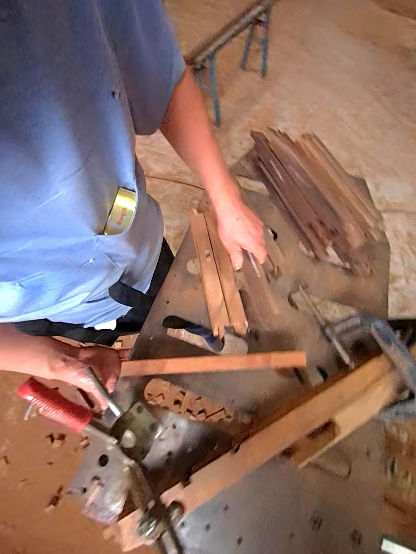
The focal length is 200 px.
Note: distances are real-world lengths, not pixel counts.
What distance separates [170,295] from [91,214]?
11.74 inches

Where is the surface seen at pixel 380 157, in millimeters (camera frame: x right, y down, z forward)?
(1452, -1008, 1662)

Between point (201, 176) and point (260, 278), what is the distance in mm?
217

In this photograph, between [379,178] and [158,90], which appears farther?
[379,178]

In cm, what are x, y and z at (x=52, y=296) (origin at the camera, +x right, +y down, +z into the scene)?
(-17.9, 2.2, 22.8)

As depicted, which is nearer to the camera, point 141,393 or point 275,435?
point 275,435

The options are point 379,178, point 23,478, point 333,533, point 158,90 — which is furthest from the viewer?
point 379,178

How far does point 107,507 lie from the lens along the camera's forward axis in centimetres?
34.0

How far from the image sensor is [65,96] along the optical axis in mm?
130

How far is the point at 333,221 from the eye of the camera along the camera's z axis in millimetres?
425

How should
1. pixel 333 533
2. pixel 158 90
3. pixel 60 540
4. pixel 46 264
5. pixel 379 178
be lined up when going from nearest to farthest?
pixel 46 264
pixel 158 90
pixel 333 533
pixel 60 540
pixel 379 178

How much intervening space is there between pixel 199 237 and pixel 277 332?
283 millimetres

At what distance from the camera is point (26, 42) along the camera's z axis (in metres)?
0.107

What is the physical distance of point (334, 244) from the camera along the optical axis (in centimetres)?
47.2

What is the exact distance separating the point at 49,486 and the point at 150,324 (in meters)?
1.268

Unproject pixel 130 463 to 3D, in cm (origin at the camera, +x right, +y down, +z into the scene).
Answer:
(-10.5, 25.2, 27.0)

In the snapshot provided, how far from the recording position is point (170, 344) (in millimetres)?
420

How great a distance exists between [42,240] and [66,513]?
200.2cm

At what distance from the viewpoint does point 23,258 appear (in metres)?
0.168

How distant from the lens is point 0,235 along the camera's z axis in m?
0.147

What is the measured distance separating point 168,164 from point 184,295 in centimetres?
157.9

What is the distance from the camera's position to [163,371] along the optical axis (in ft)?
1.223

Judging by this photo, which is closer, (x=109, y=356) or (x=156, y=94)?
(x=156, y=94)
